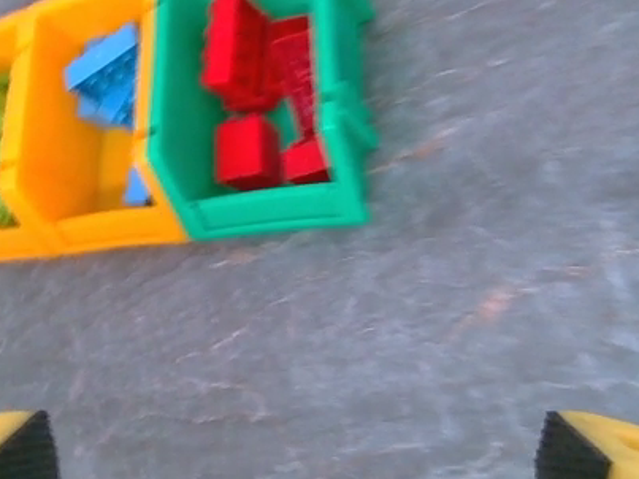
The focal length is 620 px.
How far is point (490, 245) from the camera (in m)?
0.344
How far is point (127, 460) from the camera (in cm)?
42.2
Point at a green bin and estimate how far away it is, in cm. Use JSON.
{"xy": [256, 213], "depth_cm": 37.1}
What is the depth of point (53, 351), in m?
0.476
